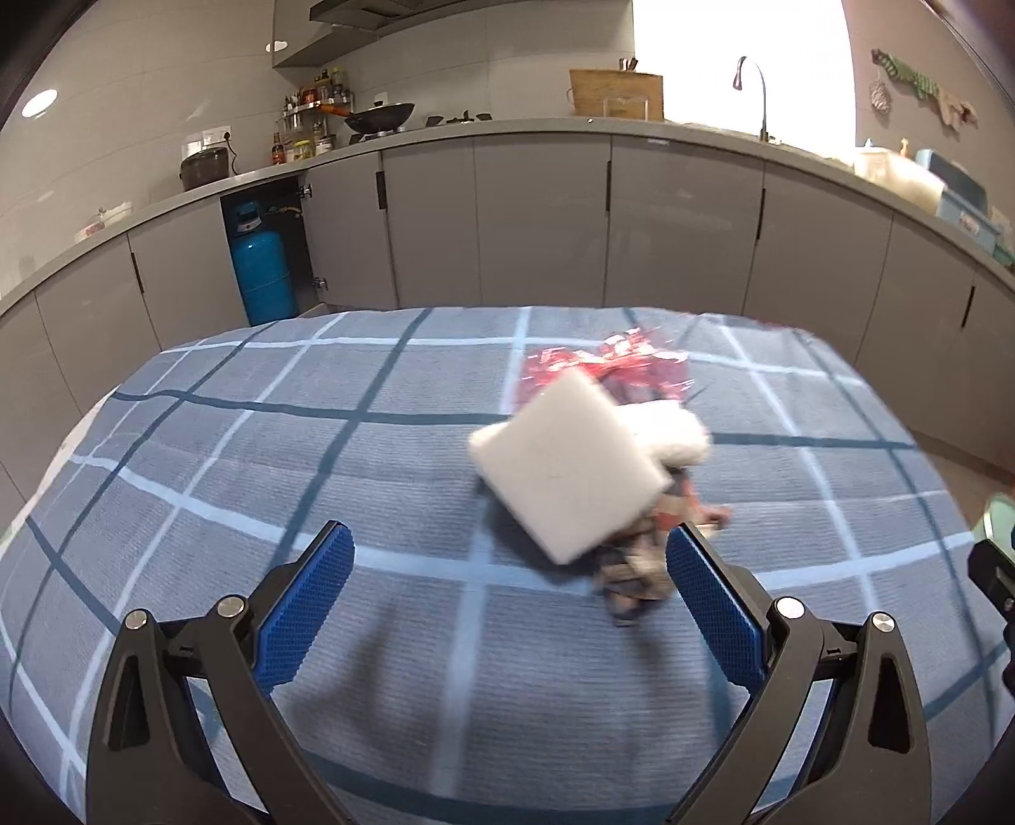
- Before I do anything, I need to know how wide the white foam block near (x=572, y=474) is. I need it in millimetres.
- 53 mm
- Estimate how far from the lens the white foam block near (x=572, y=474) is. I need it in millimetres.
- 138 mm
